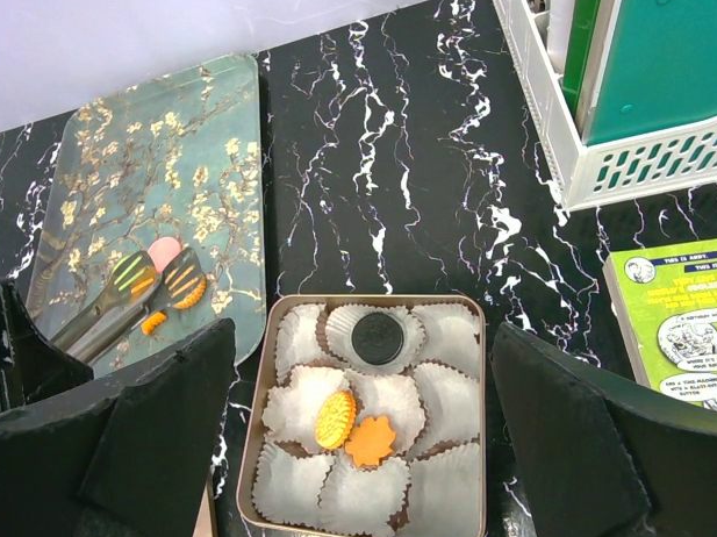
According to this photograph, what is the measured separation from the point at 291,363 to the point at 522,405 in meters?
0.31

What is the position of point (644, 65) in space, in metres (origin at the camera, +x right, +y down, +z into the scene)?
(0.180, -0.128, 0.283)

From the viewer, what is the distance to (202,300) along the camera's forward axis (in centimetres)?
48.7

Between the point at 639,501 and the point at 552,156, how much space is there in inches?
16.49

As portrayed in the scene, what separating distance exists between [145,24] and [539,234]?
0.56 m

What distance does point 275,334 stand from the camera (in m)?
0.41

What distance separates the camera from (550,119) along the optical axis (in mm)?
416

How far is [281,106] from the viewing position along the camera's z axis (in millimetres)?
589

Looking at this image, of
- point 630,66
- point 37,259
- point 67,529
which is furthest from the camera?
point 37,259

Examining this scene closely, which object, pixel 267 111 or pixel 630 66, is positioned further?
pixel 267 111

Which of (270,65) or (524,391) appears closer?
(524,391)

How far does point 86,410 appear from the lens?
7.8 cm

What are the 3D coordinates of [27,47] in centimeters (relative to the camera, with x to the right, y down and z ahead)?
(-44.5, -29.7, 61.4)

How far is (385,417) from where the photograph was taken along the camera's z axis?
37.4cm

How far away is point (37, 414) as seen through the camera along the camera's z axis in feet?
0.25

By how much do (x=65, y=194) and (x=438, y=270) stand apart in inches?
20.55

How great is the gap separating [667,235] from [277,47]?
53.9 cm

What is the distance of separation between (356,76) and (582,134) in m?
0.32

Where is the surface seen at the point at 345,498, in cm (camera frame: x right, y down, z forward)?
(-1.0, 17.9, 35.1)

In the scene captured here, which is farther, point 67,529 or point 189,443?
point 189,443

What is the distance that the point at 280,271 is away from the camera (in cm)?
48.4

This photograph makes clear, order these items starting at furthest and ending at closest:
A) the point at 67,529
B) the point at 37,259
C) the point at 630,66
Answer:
the point at 37,259
the point at 630,66
the point at 67,529

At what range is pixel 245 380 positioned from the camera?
1.451 feet
